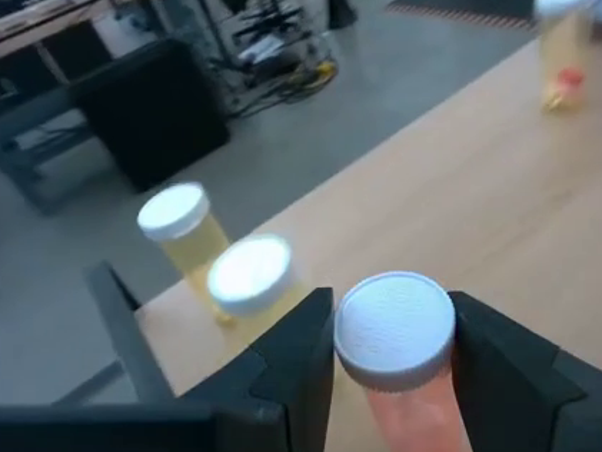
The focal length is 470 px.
For a robot that picked up the cap at [250, 273], which way would it carry it to reach the pink bottle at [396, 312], left or right in the frame?
Right

Is the cap at [250, 273] narrow enough for a parallel gripper with a 10 millimeters stroke? Write 1 for yes and 0 for no.
0

